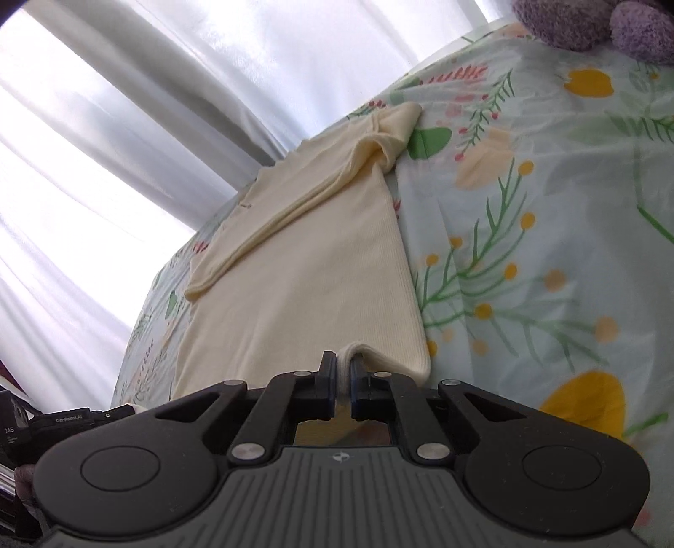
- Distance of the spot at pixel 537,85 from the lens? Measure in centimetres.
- 22.2 centimeters
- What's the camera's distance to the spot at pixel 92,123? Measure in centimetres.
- 49.7 centimeters
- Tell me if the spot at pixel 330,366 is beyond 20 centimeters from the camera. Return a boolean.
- False
